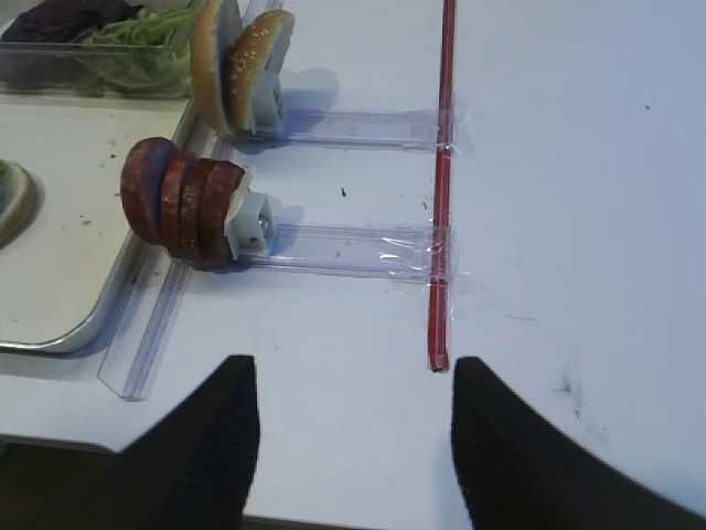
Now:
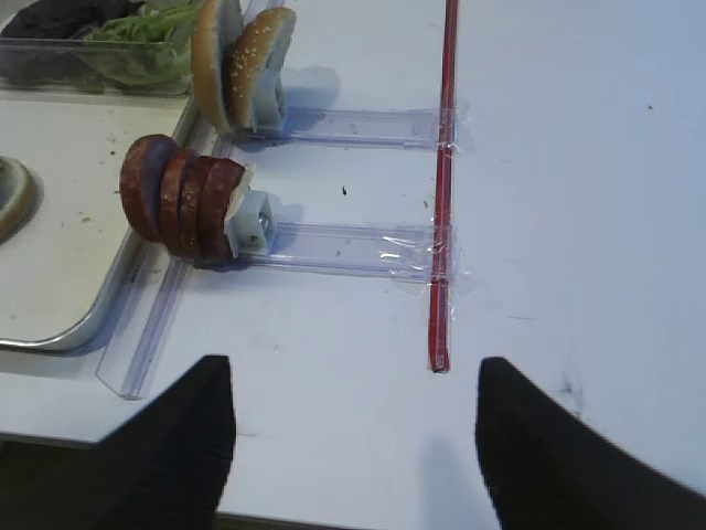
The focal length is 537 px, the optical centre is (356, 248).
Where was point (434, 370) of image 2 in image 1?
[433, 370]
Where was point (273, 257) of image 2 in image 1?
[273, 259]
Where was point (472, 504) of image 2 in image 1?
hidden
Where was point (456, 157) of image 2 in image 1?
[454, 158]
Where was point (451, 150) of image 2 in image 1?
[450, 151]
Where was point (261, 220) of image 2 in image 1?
[261, 222]
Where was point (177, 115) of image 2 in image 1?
[176, 118]
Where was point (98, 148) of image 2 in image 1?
[99, 151]
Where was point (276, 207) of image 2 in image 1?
[276, 208]
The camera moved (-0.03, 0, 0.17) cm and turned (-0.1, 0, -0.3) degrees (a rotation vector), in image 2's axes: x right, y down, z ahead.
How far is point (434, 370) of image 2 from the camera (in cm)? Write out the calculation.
In image 1: (433, 370)
Lens distortion: small
Corrected for the turn = (433, 370) rotated by (0.1, 0, 0.3) degrees = (432, 369)
Disparity in x = 432 - 434 = -2 px, too small to triangulate
Depth by eye ≈ 29.8 cm
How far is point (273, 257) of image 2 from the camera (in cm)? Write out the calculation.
In image 1: (273, 259)
Lens distortion: small
Corrected for the turn = (273, 259) rotated by (0.1, 0, 0.3) degrees = (273, 258)
Disparity in y = 258 - 257 = 1 px, too small to triangulate
Depth by eye ≈ 35.0 cm
